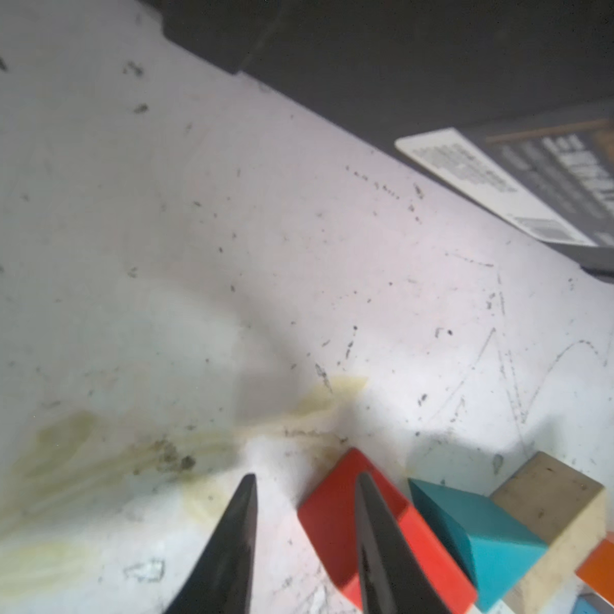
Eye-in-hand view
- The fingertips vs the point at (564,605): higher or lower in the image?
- In the image, the fingertips appear higher than the point at (564,605).
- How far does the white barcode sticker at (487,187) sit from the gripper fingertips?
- It measures 3.7 inches.
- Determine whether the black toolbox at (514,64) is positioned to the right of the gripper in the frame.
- Yes
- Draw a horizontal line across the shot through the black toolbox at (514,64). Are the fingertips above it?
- No.
